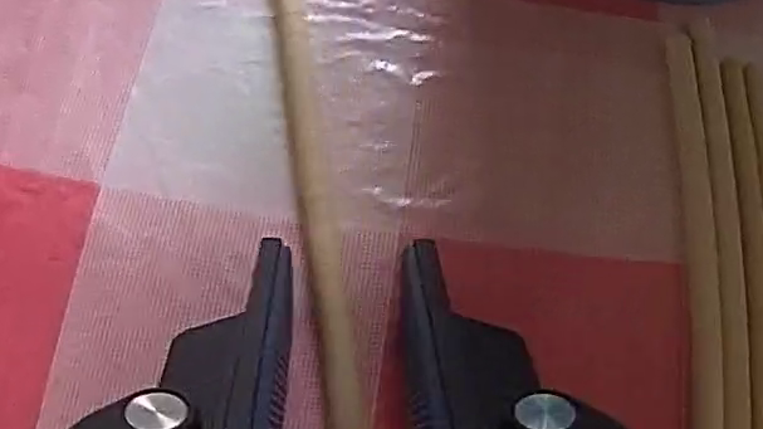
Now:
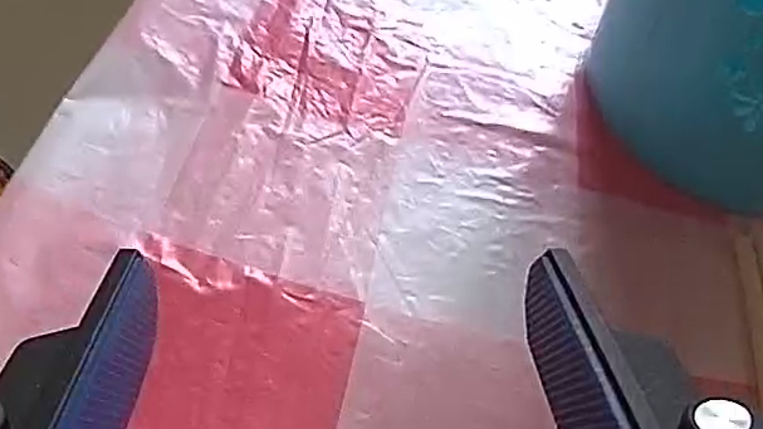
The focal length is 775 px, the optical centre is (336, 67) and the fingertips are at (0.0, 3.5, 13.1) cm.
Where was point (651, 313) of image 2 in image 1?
[529, 155]
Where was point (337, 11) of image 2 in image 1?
out of view
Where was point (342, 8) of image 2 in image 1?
out of view
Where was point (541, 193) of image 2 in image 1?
[371, 0]
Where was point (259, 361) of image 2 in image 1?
out of view
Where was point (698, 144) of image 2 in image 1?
out of view
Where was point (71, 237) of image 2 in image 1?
out of view
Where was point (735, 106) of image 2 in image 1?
out of view
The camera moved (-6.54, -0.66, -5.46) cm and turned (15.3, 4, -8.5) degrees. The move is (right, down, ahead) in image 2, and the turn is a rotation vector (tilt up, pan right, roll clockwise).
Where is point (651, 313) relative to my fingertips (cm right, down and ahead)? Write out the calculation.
Same point in image 1: (529, 155)
Lens distortion: too large to triangulate
Depth by eye: about 19.1 cm
Right of the camera: about 8.6 cm
Down from the camera: about 6.7 cm
From the fingertips = (right, down, depth) - fingertips = (8.6, 6.7, 19.1) - (0.0, 3.5, 13.1) = (8.6, 3.2, 6.0) cm
Between the fingers? no
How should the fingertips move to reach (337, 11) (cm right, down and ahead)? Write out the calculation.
Same point in image 1: out of view, so can't triangulate
Depth by eye: about 25.8 cm
Right of the camera = (x - centre x) * depth / focal length = (337 - 336) * 25.8 / 775 = 0.0 cm
Down from the camera = (y - centre y) * depth / focal length = (11 - 67) * 25.8 / 775 = -1.9 cm
From the fingertips = (right, down, depth) - fingertips = (0.0, -1.9, 25.8) - (0.0, 3.5, 13.1) = (0.0, -5.4, 12.7) cm
Between the fingers? no
